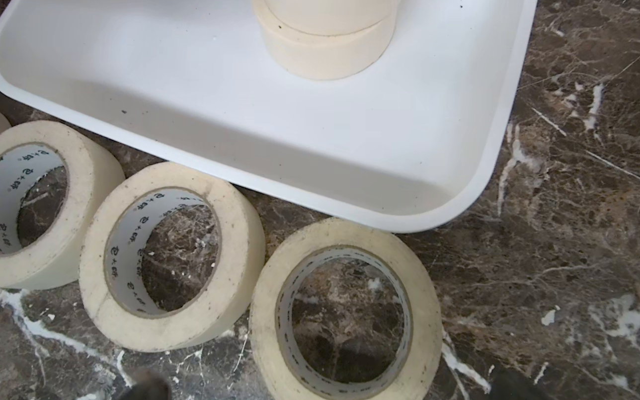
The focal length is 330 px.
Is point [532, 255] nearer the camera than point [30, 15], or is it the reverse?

Point [532, 255] is closer.

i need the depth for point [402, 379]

18.0 cm.

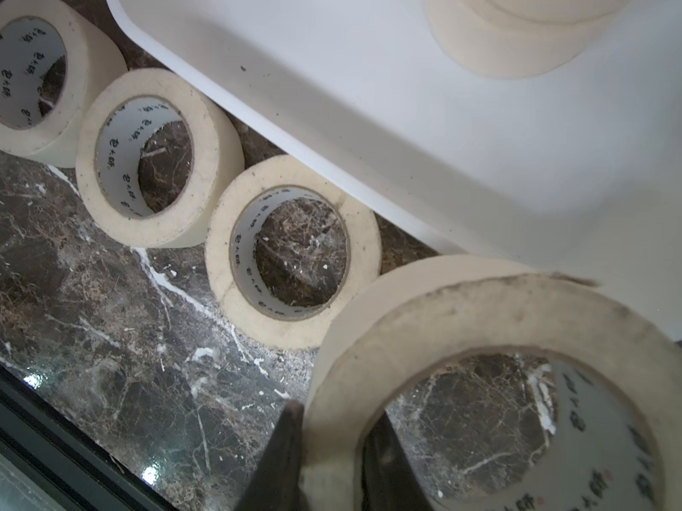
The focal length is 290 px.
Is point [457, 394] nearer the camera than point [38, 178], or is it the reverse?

Point [457, 394] is closer.

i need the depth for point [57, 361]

25.2 cm.

